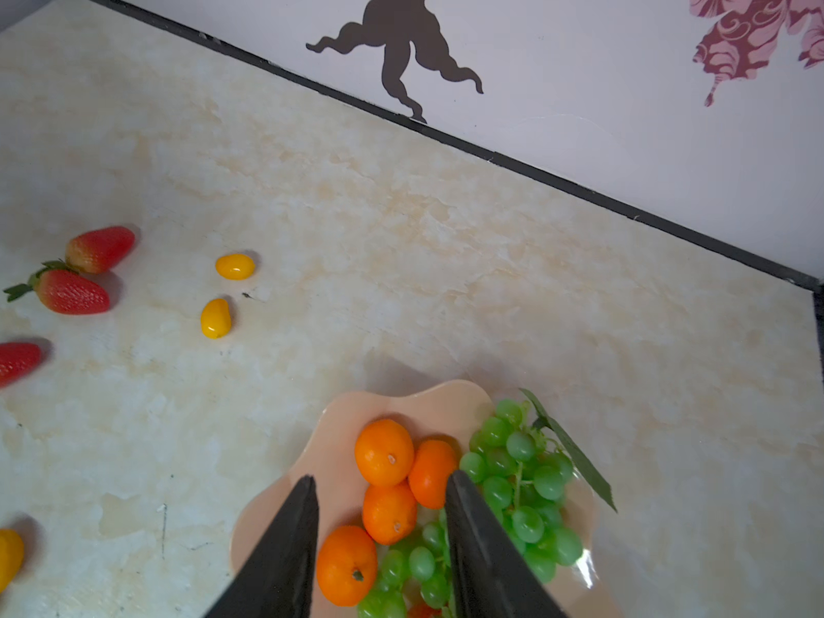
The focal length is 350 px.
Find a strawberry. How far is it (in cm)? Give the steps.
Location: (97, 250)
Edge pixels: (95, 230), (106, 270)
Size in pixels = √((106 - 95)² + (270 - 230)²) = 41 px
Actual size ≈ 3.9 cm
Depth = focal length × actual size / size in pixels = 350 × 3.9 / 41 = 33.3 cm
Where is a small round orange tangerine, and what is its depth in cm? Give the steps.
Location: (389, 503)
Edge pixels: (362, 518), (416, 510)
Size in pixels = √((416 - 362)² + (518 - 510)²) = 55 px
Actual size ≈ 4.0 cm
Depth = focal length × actual size / size in pixels = 350 × 4.0 / 55 = 25.5 cm
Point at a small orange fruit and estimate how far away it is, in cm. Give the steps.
Location: (382, 449)
Edge pixels: (355, 452), (414, 452)
Size in pixels = 414 - 355 = 59 px
Actual size ≈ 4.3 cm
Depth = focal length × actual size / size in pixels = 350 × 4.3 / 59 = 25.5 cm
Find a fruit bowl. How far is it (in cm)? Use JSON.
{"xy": [447, 410], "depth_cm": 27.0}
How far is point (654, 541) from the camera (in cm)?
29.3
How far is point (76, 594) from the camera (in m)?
0.251
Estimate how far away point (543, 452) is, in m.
0.247
